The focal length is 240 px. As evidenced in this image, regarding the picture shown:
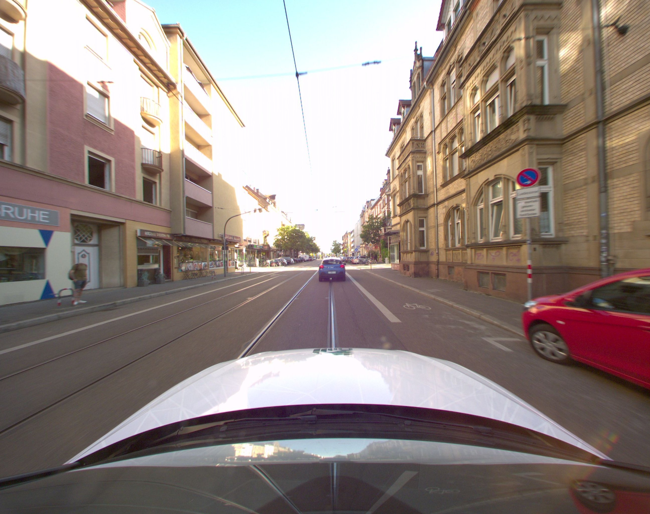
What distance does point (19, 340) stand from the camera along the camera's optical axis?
515 cm

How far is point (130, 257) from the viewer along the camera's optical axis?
44.5 ft

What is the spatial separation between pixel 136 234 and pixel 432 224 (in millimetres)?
17833

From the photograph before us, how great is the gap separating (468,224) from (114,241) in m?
17.4

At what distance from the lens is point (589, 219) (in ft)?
20.3

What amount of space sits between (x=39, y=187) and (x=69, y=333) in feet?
26.1

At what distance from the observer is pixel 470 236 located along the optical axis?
31.9ft

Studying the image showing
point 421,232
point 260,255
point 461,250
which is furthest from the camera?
point 260,255

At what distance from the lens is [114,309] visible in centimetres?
871

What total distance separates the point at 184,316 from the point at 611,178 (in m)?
11.2

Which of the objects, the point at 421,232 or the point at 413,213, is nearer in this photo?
the point at 413,213

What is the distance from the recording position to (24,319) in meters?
6.70

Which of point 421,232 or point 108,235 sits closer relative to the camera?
point 108,235

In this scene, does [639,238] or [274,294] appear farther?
[274,294]

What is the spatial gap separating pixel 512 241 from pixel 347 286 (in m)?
7.05

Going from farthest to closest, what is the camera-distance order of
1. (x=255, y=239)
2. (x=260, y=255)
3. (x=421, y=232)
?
(x=260, y=255) > (x=255, y=239) > (x=421, y=232)

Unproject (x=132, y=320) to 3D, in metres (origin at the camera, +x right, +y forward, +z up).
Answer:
(-5.21, 6.42, -1.68)

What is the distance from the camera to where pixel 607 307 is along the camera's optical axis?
9.37ft

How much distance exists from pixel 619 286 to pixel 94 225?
18356 mm

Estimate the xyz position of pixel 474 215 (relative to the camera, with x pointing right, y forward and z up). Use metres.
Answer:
(5.74, 9.63, 1.56)

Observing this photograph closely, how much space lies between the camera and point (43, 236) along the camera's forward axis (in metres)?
9.48

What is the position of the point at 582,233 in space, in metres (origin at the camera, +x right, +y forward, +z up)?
(6.64, 6.40, 0.57)

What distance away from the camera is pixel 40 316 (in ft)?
22.9
